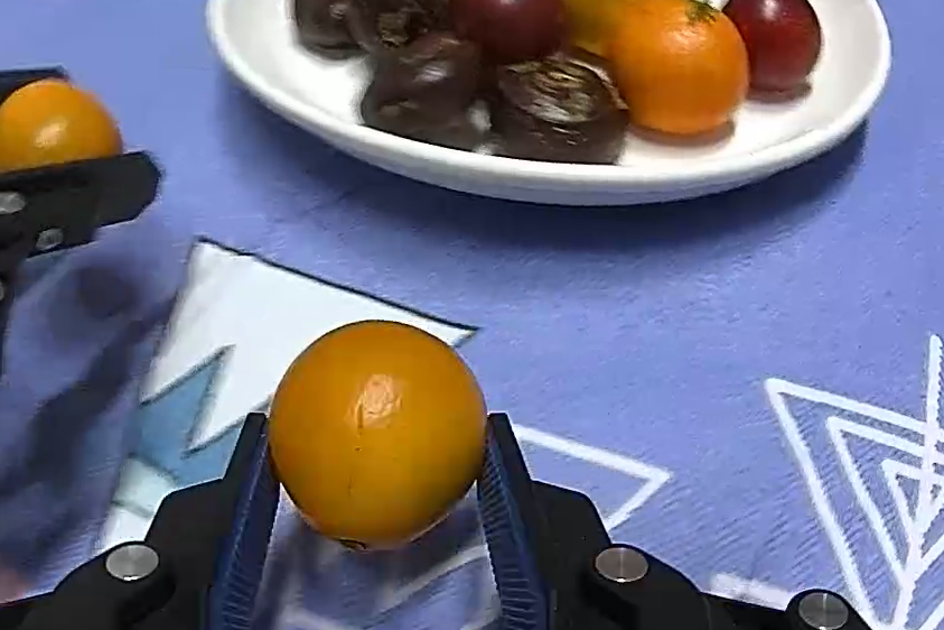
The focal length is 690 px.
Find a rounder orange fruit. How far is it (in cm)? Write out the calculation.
Position in the image: (376, 432)
Opposite edges: (291, 502), (462, 360)
Apparent size = sqrt((462 - 291)**2 + (502 - 360)**2) = 222 px
Real size ~ 3.6 cm
Depth = focal length * real size / apparent size = 690 * 3.6 / 222 = 11.2 cm
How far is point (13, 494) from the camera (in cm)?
15.6
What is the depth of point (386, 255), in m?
0.194
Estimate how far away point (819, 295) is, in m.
0.159
